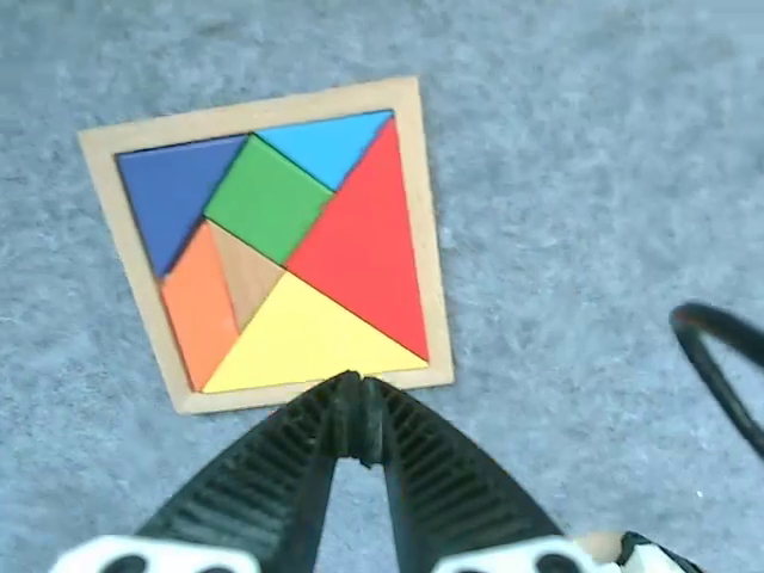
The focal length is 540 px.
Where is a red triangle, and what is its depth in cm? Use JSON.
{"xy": [364, 245], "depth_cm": 19.9}
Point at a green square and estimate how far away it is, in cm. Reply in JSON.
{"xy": [269, 198], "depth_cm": 19.3}
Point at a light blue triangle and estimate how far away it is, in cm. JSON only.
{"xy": [328, 143], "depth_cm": 18.6}
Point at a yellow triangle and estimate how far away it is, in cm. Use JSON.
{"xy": [300, 340], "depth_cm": 21.4}
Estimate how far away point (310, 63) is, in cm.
18.6
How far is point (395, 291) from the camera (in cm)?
20.5
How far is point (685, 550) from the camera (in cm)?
25.5
